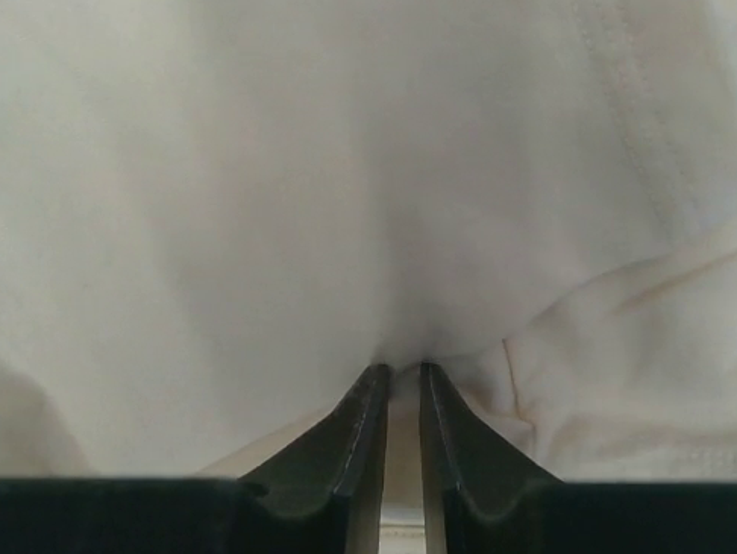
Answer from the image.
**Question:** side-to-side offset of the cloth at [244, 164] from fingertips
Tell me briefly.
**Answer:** About 0.034 m left, I think.

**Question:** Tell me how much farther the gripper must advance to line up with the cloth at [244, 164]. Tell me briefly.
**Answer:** 0.022 m forward.

